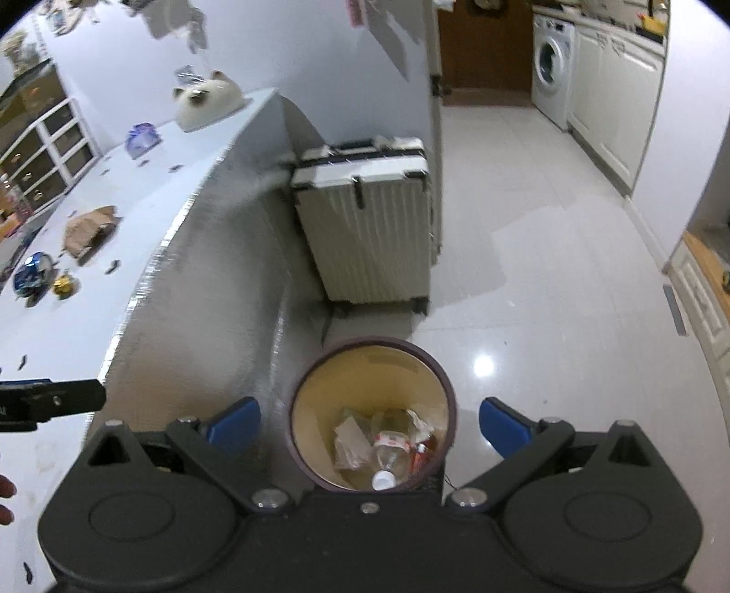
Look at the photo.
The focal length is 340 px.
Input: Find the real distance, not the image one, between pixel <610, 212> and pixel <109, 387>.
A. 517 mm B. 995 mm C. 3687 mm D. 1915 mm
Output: D. 1915 mm
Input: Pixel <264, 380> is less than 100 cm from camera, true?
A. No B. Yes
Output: B. Yes
